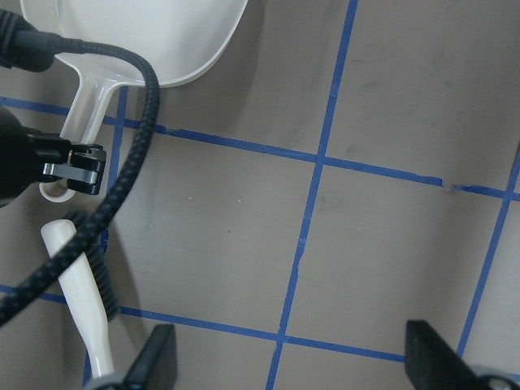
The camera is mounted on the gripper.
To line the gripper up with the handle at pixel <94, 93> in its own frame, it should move 18.2 centimetres left and 14.1 centimetres up.
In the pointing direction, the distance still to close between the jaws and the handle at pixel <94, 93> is 23.4 centimetres.
